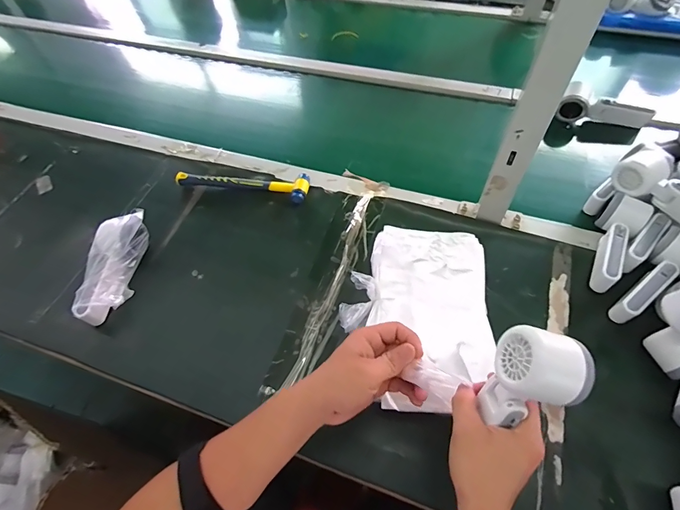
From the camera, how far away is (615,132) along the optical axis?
28.62 inches

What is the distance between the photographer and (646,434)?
434 millimetres

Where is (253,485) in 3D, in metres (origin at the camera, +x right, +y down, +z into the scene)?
(-0.083, 0.222, 0.357)

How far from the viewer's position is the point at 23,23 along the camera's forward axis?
1.223 meters

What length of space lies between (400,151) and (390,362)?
500 mm

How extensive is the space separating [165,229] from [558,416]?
2.131 ft

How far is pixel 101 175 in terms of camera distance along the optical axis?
714 millimetres

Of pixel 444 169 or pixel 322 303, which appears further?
pixel 444 169

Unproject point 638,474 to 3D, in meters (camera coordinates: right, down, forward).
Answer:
(0.328, 0.242, 0.408)

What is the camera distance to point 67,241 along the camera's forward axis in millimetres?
628

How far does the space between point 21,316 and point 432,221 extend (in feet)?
2.105

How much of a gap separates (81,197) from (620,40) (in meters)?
1.260

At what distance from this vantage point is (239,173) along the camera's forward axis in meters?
0.700

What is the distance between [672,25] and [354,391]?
1107mm

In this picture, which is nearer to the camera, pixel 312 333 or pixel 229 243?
pixel 312 333

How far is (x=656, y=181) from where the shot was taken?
53.6 centimetres

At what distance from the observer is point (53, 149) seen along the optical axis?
0.766 m

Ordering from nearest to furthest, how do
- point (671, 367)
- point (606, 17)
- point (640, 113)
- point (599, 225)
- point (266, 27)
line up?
point (671, 367) → point (599, 225) → point (640, 113) → point (606, 17) → point (266, 27)

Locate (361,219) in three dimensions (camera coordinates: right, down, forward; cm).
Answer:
(3.5, -5.9, 61.7)

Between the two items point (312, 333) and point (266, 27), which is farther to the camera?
point (266, 27)

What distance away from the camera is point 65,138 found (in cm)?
80.4

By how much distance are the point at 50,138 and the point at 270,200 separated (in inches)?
21.36

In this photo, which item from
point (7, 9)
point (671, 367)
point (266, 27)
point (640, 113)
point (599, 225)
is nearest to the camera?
point (671, 367)
